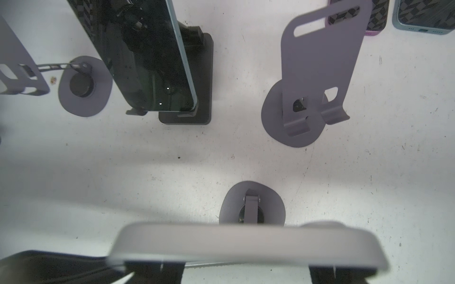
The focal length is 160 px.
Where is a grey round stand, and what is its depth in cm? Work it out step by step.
Position in the image: (253, 204)
Edges: (223, 202), (283, 203)
Apparent span = √((283 - 223)² + (203 - 202)²) = 60 px
True span ≈ 7.8 cm
Depth = focal length · true span / apparent span = 160 · 7.8 / 60 = 20.8 cm
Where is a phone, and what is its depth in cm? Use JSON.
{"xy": [424, 16], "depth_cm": 19.3}
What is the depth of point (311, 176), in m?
0.203
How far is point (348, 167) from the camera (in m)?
0.199
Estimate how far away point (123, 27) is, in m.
0.114
